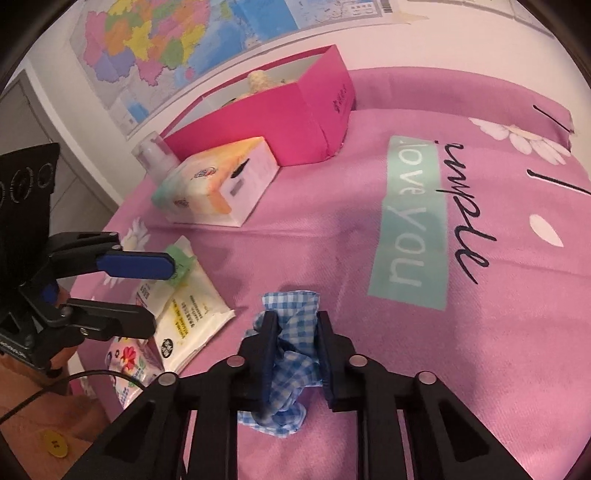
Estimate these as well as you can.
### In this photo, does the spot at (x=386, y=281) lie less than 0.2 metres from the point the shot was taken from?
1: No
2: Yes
2

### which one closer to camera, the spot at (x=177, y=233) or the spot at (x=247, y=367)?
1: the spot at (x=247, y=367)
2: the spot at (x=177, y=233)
1

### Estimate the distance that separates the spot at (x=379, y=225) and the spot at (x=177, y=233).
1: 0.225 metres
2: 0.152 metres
1

